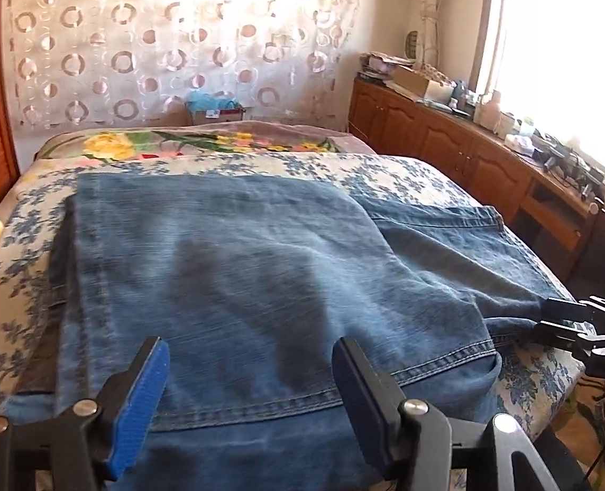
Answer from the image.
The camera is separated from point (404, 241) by 0.3 m.
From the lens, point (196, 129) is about 1.3 m away.
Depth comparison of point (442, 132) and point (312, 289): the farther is point (442, 132).
